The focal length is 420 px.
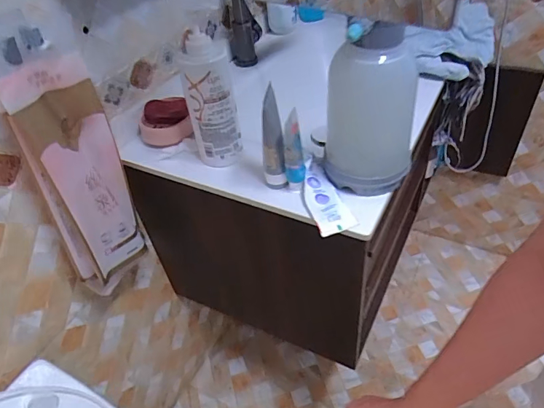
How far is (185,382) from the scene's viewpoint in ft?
4.140

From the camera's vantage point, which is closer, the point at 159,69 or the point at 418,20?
the point at 159,69

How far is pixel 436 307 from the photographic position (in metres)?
1.359

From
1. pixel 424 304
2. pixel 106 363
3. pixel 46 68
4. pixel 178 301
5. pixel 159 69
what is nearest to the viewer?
pixel 46 68

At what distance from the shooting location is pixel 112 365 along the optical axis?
95.1 centimetres

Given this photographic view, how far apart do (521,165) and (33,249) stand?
125.6cm

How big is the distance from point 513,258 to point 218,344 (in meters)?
1.107

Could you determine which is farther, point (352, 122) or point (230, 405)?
point (230, 405)

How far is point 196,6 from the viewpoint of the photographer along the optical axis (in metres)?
0.871

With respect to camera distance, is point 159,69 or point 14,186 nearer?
point 14,186

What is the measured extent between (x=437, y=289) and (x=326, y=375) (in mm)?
493

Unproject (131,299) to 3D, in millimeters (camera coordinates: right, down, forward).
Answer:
(-311, 211, 948)

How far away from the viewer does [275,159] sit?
61.2 centimetres

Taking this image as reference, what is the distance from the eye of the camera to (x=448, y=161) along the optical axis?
1.257 metres

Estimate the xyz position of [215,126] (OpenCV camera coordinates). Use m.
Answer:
(-0.087, -0.122, 0.661)

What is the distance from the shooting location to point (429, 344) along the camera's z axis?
1.257 metres

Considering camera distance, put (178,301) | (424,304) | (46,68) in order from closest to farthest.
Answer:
(46,68), (178,301), (424,304)

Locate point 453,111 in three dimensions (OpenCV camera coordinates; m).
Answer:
(0.452, -0.230, 1.017)

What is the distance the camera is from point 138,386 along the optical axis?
1.060 m

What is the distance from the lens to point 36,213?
69.1cm

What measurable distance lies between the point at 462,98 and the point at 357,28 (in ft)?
2.016

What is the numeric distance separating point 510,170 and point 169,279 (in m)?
1.035

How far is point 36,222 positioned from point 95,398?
0.290 metres
